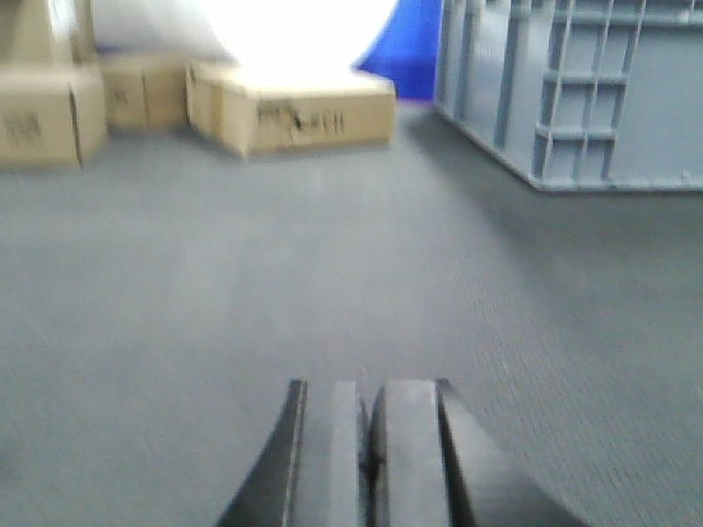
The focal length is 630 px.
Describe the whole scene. A mostly empty dark grey surface stretches away from the gripper jaws at the bottom edge. Cardboard boxes sit at the back left and centre, and a grey plastic crate with a ribbed side stands at the back right. Behind the boxes there is a bright white area and something blue.
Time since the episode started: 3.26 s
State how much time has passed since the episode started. 3.26 s have passed since the episode started.
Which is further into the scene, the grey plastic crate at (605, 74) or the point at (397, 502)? The grey plastic crate at (605, 74).
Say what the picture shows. The picture shows gripper jaws over a dark grey surface, with cardboard boxes and a grey plastic crate in the background.
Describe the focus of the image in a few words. Soft and somewhat blurry.
